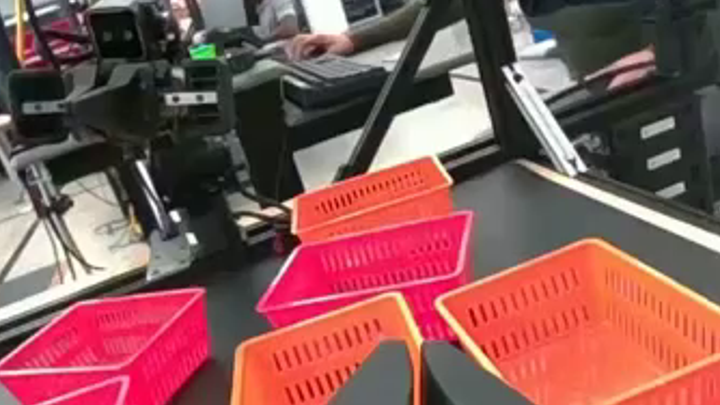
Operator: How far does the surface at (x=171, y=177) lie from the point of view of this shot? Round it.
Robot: 81 cm
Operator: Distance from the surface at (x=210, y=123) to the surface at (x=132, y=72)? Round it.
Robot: 7 cm
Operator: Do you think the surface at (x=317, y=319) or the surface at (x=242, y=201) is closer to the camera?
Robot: the surface at (x=317, y=319)
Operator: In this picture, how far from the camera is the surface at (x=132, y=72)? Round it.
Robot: 56 cm
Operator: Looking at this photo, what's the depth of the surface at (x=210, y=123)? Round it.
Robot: 59 cm
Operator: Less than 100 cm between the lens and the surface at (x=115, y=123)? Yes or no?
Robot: yes
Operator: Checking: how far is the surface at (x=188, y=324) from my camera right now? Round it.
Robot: 60 cm
